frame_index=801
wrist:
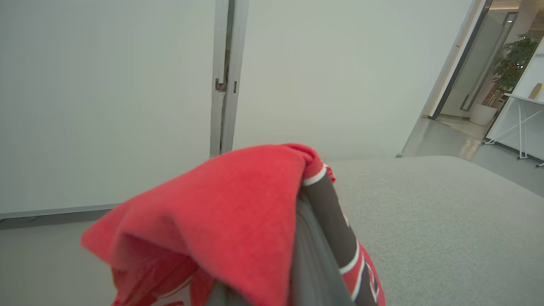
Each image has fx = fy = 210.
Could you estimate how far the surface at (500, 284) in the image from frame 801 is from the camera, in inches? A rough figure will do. I'd estimate 12 inches.
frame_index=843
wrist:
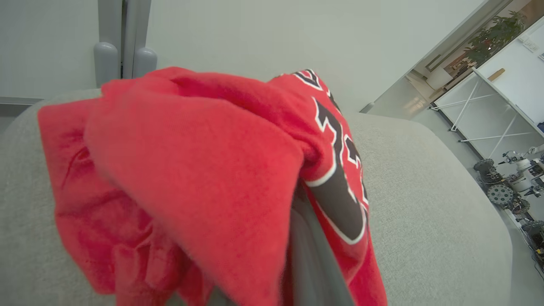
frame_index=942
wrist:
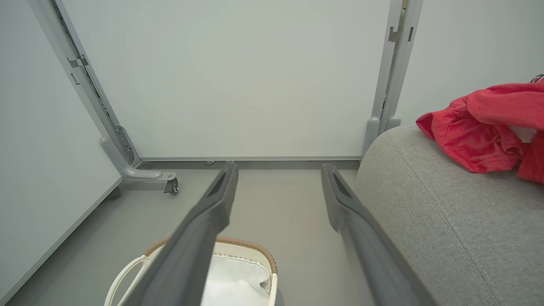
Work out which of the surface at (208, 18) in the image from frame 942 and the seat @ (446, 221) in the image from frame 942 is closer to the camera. The seat @ (446, 221) in the image from frame 942.
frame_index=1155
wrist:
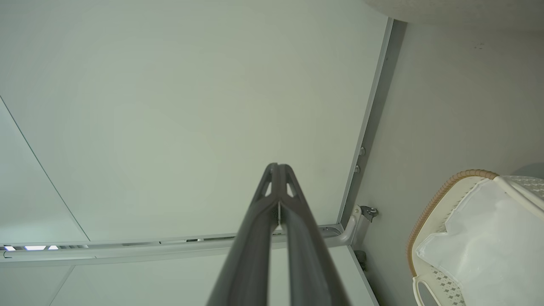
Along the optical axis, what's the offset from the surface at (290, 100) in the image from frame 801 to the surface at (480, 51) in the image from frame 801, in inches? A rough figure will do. Estimated 98 inches.
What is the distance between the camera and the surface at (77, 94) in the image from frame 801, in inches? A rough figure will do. 20 inches from the camera.
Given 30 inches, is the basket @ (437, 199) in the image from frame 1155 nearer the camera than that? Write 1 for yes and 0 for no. 1
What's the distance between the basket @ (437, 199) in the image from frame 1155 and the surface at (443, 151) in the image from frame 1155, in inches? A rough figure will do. Looks like 8 inches.
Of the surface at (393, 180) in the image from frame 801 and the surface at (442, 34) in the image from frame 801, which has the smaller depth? The surface at (393, 180) in the image from frame 801.
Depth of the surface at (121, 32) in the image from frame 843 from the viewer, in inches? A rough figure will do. About 15 inches from the camera.
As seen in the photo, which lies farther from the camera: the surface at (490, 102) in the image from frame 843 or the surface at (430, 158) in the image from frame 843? The surface at (490, 102) in the image from frame 843 is the farther one.
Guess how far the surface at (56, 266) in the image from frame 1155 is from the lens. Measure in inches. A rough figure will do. Its depth is about 29 inches.
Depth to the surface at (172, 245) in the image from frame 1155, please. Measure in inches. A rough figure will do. 34 inches or so.
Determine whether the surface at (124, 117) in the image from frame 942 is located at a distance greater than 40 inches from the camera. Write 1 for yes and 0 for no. 0
